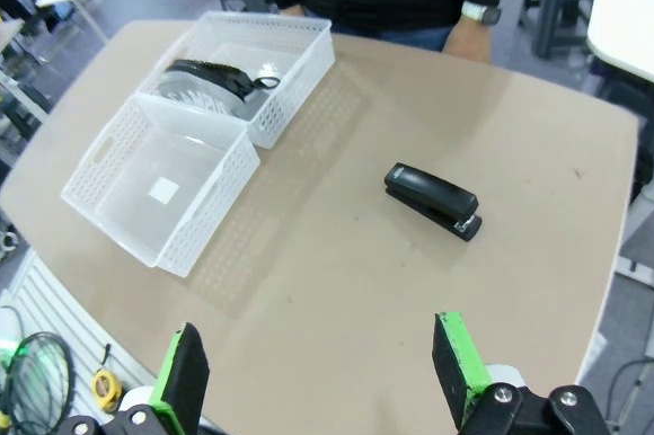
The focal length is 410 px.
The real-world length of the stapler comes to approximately 4.7 inches.
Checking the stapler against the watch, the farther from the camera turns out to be the watch.
